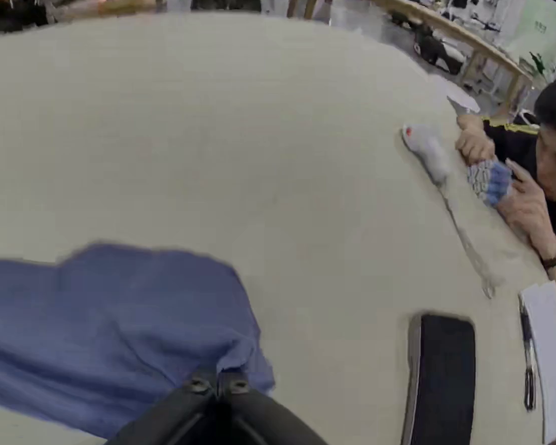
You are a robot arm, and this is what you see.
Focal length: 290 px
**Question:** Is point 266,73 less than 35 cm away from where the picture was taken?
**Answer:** Nope

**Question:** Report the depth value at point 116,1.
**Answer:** Around 134.7 cm

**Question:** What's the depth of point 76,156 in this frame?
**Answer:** Around 28.8 cm

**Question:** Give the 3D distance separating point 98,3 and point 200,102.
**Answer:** Around 193.2 cm

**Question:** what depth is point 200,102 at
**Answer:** Around 39.6 cm

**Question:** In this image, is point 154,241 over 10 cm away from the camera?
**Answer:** Yep

